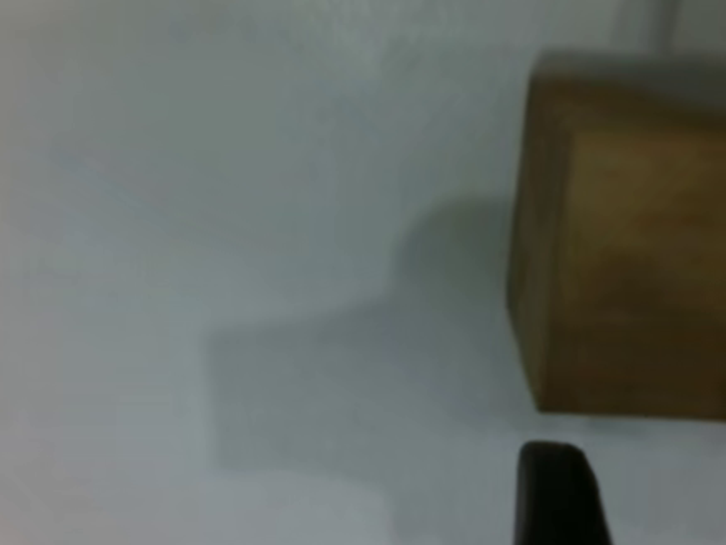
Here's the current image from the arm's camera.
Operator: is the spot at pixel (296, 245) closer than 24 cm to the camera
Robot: yes
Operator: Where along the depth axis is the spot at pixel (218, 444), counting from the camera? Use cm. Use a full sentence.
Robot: The range from the camera to the spot at pixel (218, 444) is 14.6 cm.
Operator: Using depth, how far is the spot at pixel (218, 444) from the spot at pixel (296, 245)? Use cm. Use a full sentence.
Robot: A string stretched from the spot at pixel (218, 444) to the spot at pixel (296, 245) would measure 3.3 cm.
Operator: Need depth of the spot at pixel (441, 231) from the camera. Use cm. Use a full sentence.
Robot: The spot at pixel (441, 231) is at a depth of 13.4 cm.
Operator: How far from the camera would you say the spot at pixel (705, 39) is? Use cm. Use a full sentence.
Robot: In camera coordinates, the spot at pixel (705, 39) has a depth of 12.4 cm.
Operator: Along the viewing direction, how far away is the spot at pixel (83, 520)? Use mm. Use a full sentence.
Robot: Measured from the camera, the spot at pixel (83, 520) is 151 mm away.
